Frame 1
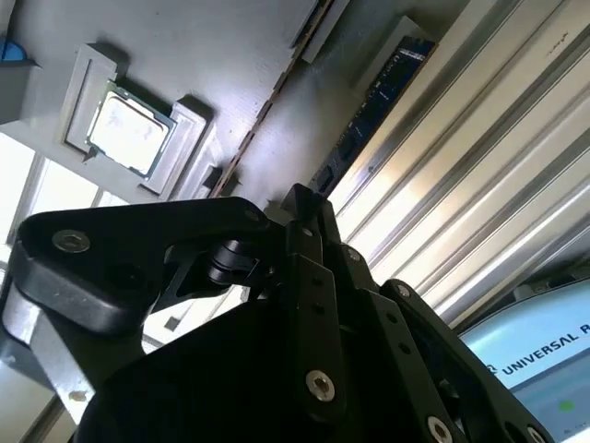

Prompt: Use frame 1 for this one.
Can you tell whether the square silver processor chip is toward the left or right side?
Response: left

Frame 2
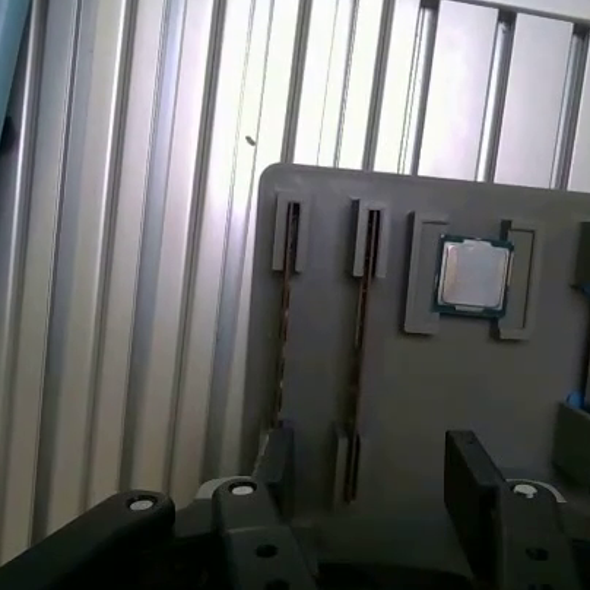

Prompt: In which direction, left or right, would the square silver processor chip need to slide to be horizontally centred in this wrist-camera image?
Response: left

